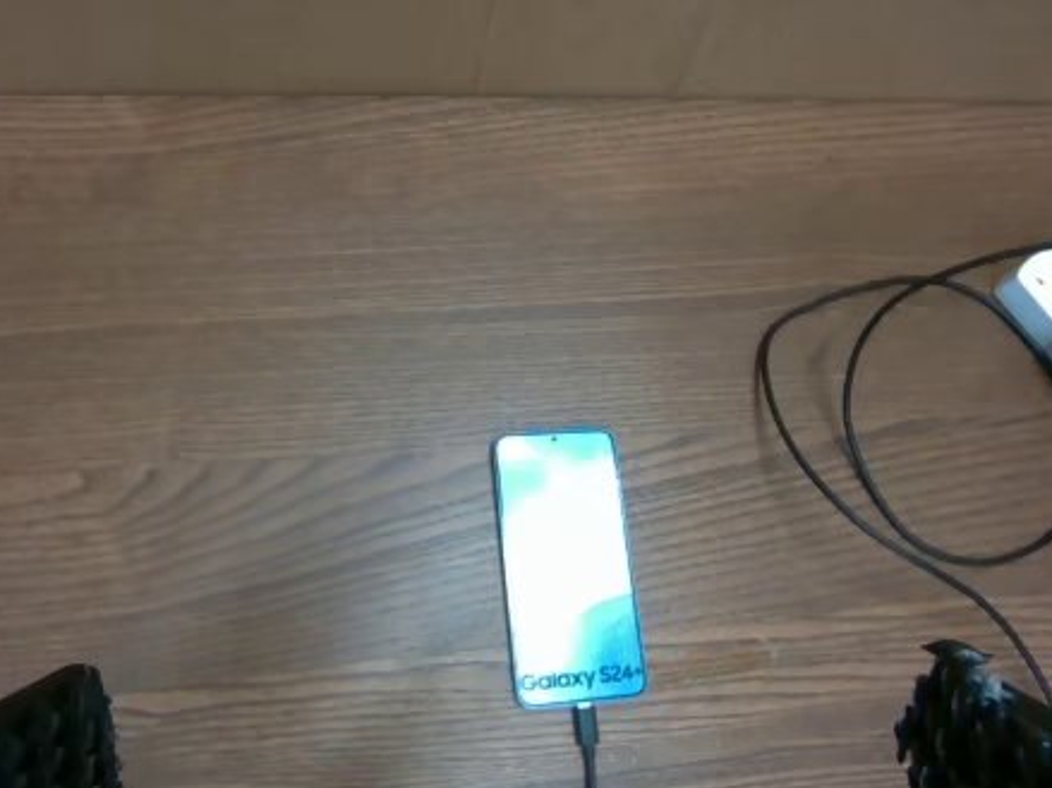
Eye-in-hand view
(1) Could you tell me how long the phone is in the real world?
Solution: The estimated length of the phone is 155mm.
(2) Planning a pinch grasp on the phone: how wide is it?
Solution: Width-wise, the phone comes in at 74mm.
(3) So how far away from us is the phone in this picture?
Solution: From the look of it, the phone is 452mm from the camera.
